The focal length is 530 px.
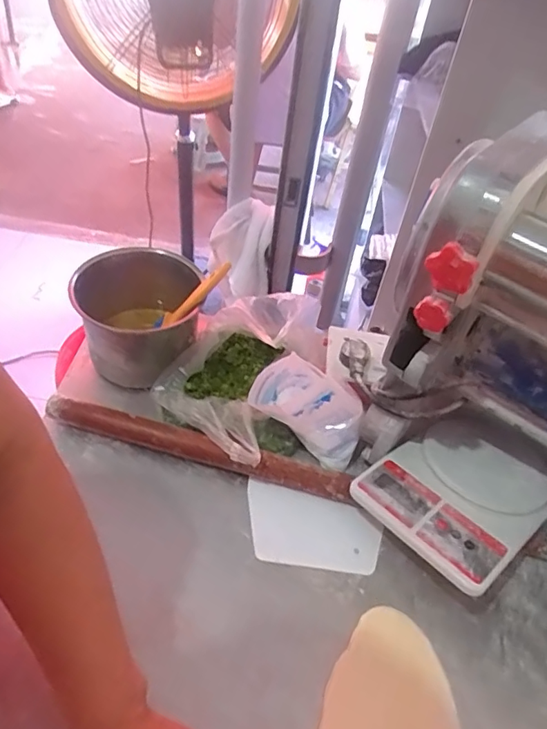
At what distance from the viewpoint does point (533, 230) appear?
38.7cm

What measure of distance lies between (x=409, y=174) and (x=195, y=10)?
0.615 metres

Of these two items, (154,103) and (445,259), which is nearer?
(445,259)

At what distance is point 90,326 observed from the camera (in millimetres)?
598

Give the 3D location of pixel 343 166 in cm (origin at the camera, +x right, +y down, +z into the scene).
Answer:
(33.8, -95.7, 254.9)

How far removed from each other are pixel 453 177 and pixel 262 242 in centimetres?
49.8

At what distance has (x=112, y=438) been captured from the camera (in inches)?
23.76

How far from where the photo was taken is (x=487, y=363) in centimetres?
57.2

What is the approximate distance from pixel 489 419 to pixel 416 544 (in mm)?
260

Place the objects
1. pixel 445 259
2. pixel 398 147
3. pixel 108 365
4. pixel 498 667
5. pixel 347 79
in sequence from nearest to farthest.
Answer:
pixel 445 259 < pixel 498 667 < pixel 108 365 < pixel 398 147 < pixel 347 79

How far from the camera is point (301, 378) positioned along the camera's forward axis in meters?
0.616

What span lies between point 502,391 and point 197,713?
1.417ft

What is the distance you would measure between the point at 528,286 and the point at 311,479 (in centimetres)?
29.3

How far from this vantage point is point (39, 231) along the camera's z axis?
87.56 inches

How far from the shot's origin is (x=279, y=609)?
0.501m

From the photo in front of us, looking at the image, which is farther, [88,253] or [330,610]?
[88,253]

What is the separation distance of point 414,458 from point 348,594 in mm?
158

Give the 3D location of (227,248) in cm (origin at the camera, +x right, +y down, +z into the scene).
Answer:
(-7.8, -19.6, 89.6)

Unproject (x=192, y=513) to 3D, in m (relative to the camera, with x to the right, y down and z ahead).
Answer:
(-0.086, 0.158, 0.562)

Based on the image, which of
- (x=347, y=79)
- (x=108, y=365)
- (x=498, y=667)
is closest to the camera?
(x=498, y=667)

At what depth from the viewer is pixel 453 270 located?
375mm

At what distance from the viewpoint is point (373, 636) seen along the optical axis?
484mm

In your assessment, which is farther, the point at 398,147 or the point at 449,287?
the point at 398,147
